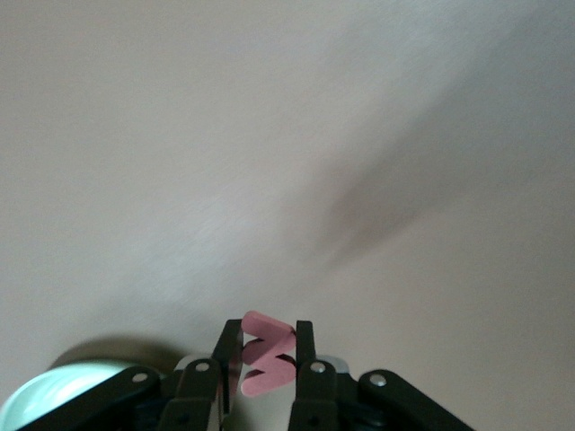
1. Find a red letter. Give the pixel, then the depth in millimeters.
<265, 364>, 143 millimeters
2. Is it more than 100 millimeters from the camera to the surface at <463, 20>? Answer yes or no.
Yes
